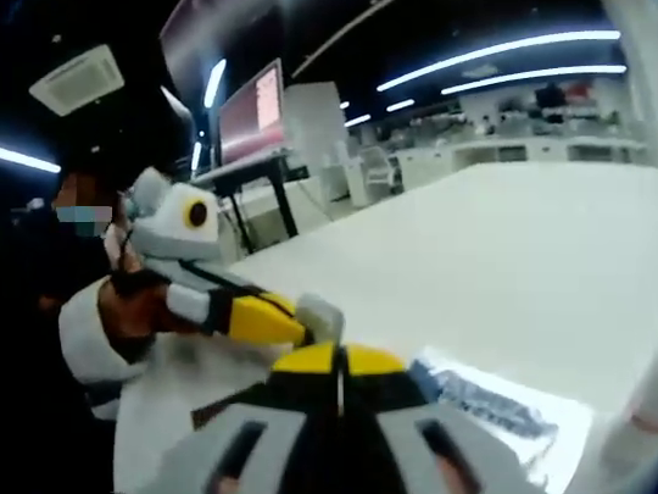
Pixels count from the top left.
Check if pixel 255,271 is closer to camera than pixel 429,298. Answer: no
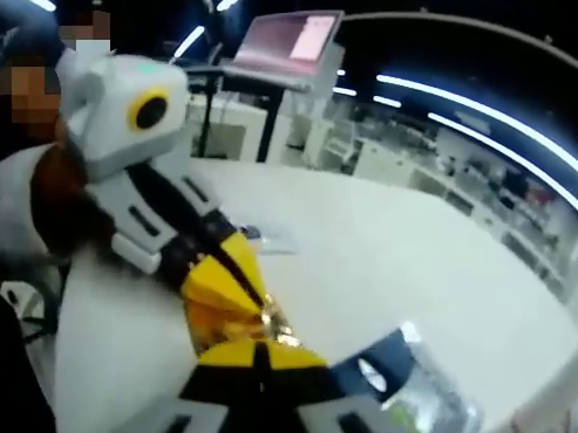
Check if pixel 366,261 is closer to camera than pixel 355,114. Answer: yes
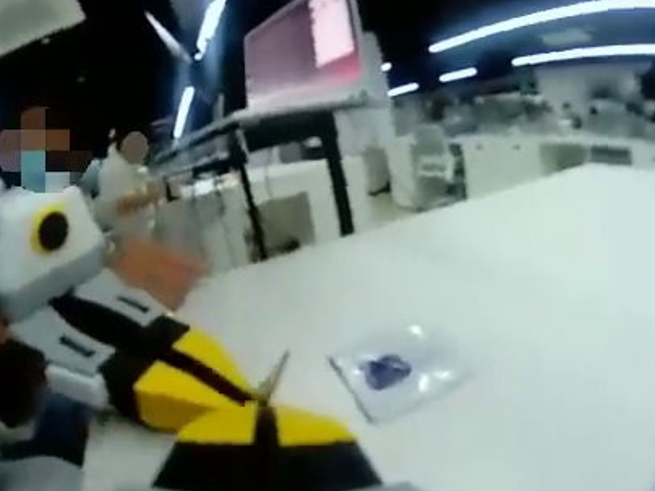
Check if pixel 2,243 is closer to camera than pixel 372,153. Answer: yes
